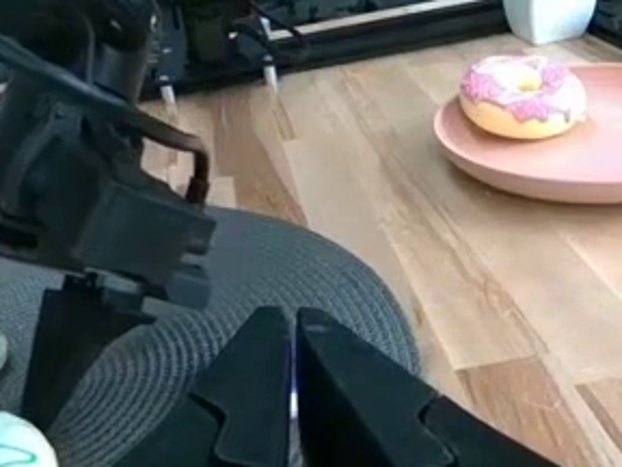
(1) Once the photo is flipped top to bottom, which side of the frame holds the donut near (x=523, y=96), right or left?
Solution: right
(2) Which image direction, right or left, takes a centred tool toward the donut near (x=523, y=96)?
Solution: right
